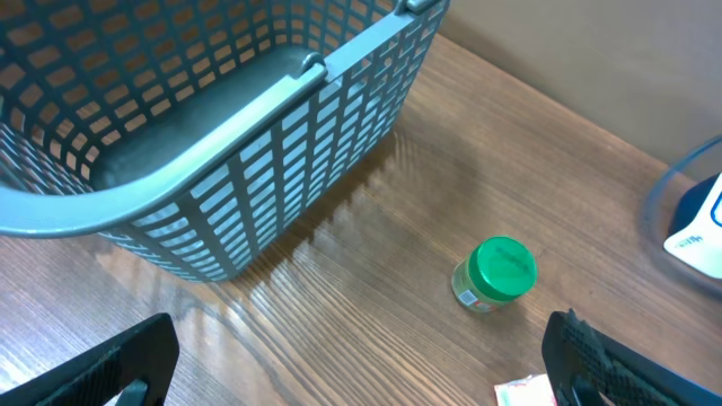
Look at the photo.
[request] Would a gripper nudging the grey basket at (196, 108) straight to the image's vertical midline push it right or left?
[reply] right
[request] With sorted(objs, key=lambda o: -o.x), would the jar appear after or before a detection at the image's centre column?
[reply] before
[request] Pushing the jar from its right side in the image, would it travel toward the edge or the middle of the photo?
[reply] the middle
